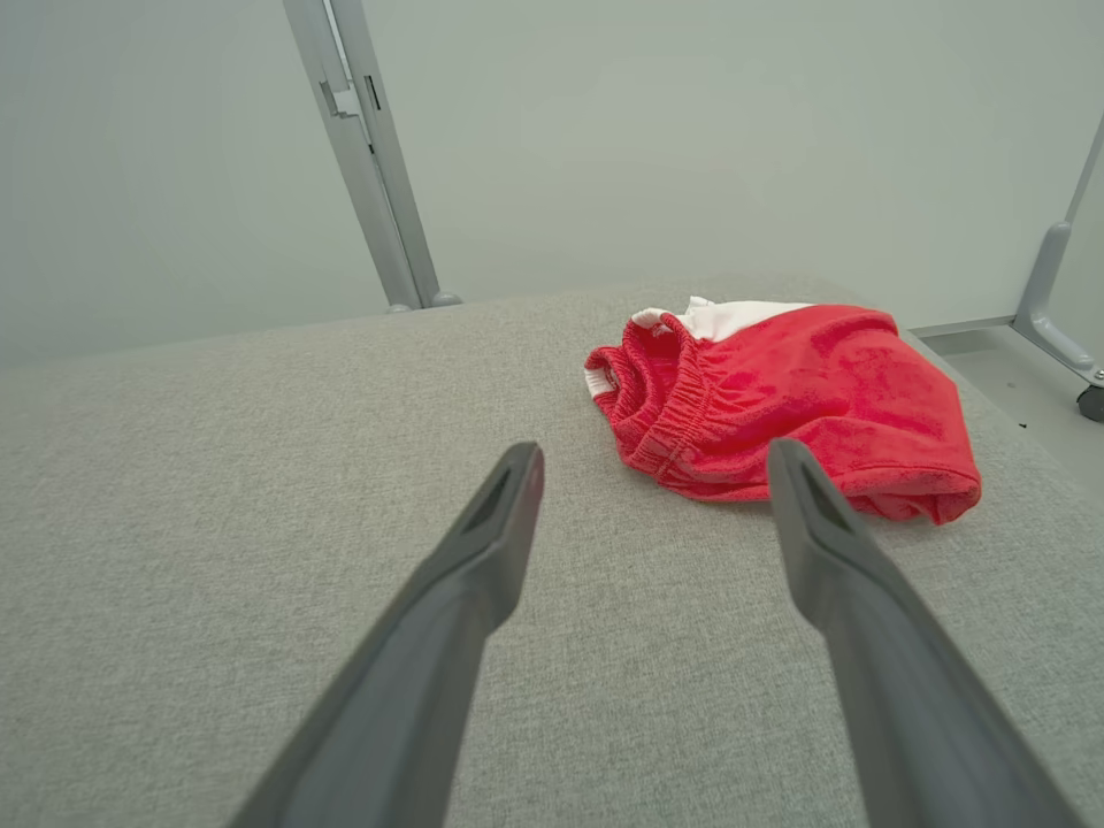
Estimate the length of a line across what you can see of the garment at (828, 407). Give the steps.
True size ≈ 18.4 cm
Edges: (587, 384), (962, 421)
Apparent size = √((962 - 587)² + (421 - 384)²) = 377 px
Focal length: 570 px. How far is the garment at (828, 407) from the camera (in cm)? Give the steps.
Depth = focal length × true size / apparent size = 570 × 18.4 / 377 = 27.8 cm
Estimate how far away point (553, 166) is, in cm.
67.3
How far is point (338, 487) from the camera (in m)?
0.268
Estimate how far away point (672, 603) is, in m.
0.217
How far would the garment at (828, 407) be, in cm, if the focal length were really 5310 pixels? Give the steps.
Depth = focal length × true size / apparent size = 5310 × 18.4 / 377 = 259.2 cm
